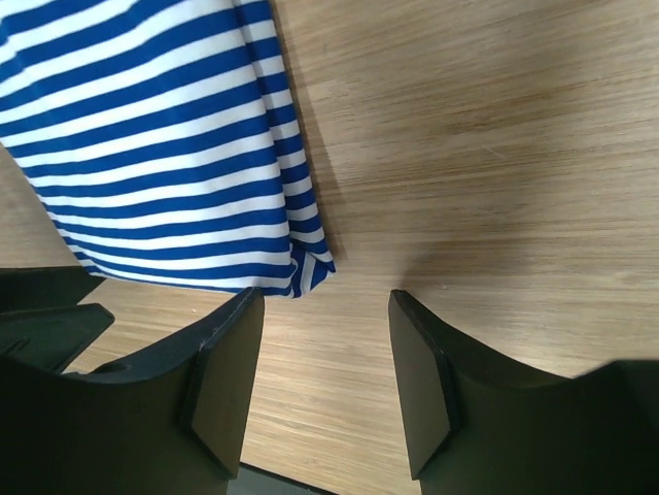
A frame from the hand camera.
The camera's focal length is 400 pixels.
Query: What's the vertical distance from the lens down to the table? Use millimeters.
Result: The camera is at 116mm.
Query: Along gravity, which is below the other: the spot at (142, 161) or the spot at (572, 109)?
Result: The spot at (572, 109) is lower.
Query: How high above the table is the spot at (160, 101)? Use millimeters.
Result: It's 19mm up.
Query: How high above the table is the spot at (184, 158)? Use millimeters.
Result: Its height is 21mm.
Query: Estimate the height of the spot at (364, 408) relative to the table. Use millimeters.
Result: Its height is 0mm.
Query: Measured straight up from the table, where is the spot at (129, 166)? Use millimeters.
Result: It's 21mm up.
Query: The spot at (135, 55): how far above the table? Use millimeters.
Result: It's 18mm up.
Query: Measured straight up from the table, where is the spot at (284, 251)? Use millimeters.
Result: Its height is 18mm.
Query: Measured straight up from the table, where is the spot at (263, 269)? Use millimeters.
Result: It's 21mm up.
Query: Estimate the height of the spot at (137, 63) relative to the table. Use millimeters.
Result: It's 18mm up.
